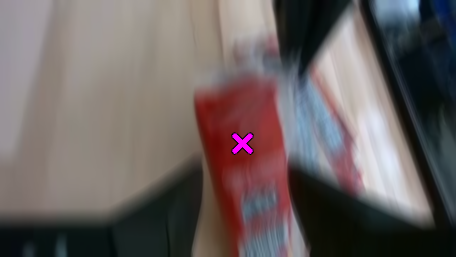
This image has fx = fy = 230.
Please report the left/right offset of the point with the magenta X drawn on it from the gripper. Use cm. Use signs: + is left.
0.2
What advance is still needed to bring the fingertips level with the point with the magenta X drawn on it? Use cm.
1.3
